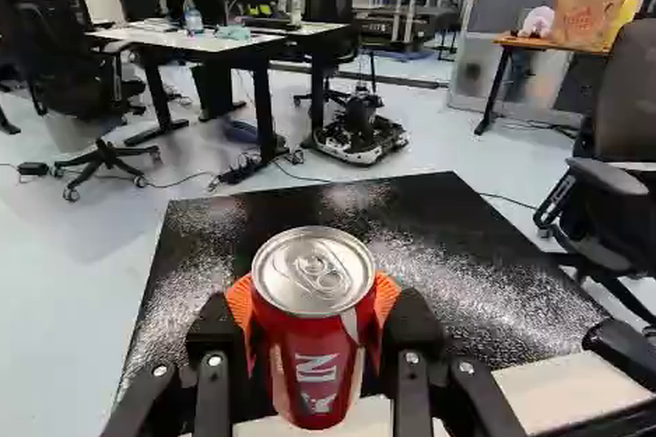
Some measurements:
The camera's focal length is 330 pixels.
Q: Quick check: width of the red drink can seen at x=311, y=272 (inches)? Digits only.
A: 1.9
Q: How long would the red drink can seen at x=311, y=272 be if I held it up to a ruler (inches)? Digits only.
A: 4.3
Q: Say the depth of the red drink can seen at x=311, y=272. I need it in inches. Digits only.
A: 6.0
